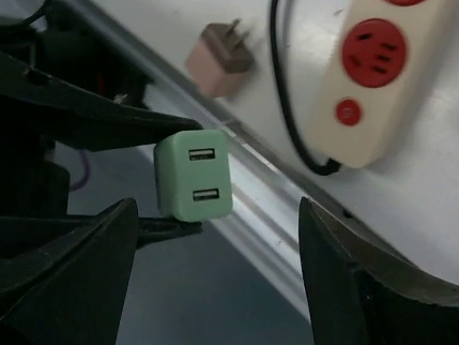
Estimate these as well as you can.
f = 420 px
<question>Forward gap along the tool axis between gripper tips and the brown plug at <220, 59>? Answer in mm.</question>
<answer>Roughly 173 millimetres</answer>
